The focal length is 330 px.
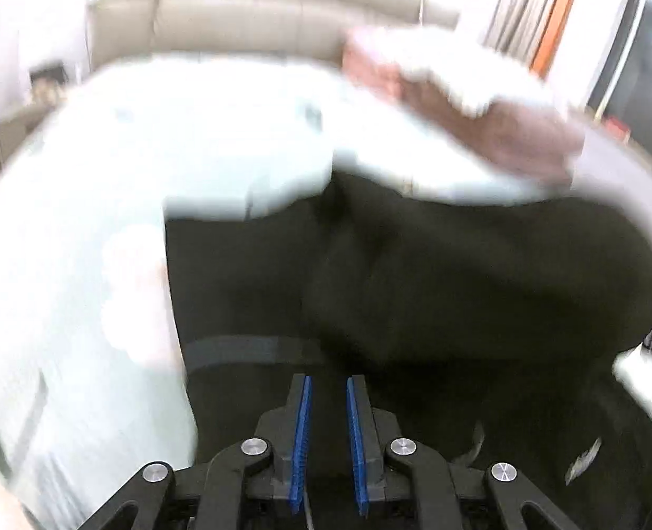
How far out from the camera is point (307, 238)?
0.275 m

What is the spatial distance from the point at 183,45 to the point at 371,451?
1.572 metres

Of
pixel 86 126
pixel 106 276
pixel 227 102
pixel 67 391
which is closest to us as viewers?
pixel 67 391

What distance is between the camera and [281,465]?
0.066 m

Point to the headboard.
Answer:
(259, 16)

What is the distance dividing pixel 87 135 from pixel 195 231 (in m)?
0.443

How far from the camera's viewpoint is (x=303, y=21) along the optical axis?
1218mm

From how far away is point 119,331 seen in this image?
0.725 feet

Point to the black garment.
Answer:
[443,279]

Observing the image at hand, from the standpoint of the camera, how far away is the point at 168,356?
219 millimetres

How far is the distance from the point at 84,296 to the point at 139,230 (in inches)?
3.99

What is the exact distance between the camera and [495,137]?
788 mm

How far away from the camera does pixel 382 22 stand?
133.9cm

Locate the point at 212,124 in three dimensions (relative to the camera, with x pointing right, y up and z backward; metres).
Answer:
(-0.219, 0.275, -0.565)

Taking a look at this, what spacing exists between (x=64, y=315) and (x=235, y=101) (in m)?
0.661

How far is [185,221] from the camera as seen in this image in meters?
0.280

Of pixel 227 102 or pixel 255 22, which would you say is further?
pixel 255 22

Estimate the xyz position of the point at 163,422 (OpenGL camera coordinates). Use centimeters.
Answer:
(-11.1, -10.3, -18.2)

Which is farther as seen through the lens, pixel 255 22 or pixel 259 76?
pixel 255 22
